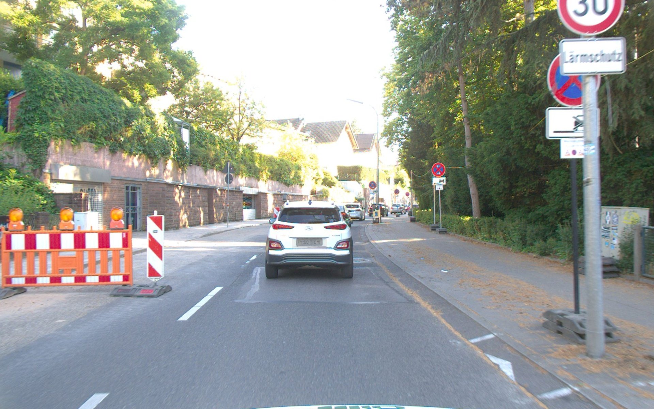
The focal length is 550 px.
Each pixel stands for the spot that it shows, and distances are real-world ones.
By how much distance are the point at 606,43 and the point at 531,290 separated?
4.65 metres

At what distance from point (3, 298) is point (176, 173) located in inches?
904

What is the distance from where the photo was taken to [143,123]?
26.6 metres

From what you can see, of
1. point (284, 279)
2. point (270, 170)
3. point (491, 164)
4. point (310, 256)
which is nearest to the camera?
point (310, 256)

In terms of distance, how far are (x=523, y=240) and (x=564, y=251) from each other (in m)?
2.61

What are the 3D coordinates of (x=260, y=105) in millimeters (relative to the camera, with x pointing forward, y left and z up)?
(48898, 6411, 8087)

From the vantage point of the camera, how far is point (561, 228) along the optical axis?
12.2m

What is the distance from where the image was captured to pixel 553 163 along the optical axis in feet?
53.1

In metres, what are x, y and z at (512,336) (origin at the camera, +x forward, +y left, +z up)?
(6.09, -2.00, -1.42)

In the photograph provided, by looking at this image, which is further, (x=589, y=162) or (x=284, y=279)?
(x=589, y=162)

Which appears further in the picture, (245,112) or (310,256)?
(245,112)

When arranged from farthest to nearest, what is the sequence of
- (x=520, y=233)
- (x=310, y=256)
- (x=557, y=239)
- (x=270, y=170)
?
(x=270, y=170) > (x=520, y=233) > (x=557, y=239) > (x=310, y=256)

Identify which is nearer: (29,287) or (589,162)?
(29,287)

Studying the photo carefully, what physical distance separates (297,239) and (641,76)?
263 inches

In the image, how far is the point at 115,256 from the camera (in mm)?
15223

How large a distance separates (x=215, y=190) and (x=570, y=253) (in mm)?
28023

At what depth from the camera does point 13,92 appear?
2151 cm

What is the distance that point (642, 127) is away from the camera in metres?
10.1

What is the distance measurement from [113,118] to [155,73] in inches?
192

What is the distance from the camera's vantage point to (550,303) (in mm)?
7770

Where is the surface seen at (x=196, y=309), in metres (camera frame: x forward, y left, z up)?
(7.84, 1.94, -1.48)

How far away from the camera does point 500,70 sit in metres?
15.0

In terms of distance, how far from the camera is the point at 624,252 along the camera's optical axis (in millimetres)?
10051
